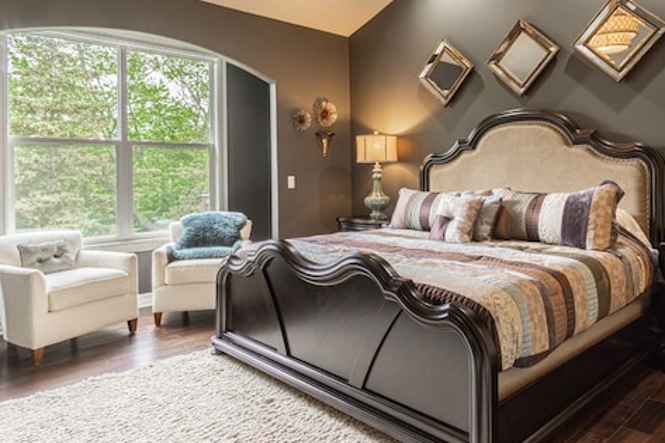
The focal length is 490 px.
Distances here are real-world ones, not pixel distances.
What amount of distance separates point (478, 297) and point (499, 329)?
0.13 metres

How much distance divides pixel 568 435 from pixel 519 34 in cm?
292

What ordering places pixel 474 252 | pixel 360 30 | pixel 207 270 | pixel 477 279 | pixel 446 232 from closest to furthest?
pixel 477 279
pixel 474 252
pixel 446 232
pixel 207 270
pixel 360 30

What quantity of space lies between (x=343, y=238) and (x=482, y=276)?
4.78 ft

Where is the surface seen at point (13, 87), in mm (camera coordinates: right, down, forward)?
(-2587, -1089, 4072)

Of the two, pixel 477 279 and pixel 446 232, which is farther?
pixel 446 232

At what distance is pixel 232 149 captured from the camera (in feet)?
17.4

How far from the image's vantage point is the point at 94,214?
455 cm

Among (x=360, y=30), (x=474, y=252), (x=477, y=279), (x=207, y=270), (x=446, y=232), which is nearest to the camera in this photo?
(x=477, y=279)

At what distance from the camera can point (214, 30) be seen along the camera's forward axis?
4.32m

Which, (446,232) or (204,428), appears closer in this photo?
(204,428)

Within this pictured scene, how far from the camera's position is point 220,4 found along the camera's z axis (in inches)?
170

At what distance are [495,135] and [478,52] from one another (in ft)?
2.49

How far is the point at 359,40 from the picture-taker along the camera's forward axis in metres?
5.14

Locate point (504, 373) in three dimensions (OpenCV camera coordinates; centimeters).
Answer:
(64, 57, 184)

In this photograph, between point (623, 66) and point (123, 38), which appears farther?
point (123, 38)

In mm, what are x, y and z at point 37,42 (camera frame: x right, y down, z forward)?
(-2465, -1498, 4172)

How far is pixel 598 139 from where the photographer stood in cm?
336

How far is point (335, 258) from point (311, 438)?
82 centimetres

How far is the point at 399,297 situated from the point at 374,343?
1.03 feet

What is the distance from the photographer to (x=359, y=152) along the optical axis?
15.5 feet

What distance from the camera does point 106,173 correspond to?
15.1 feet

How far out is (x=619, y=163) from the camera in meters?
3.25
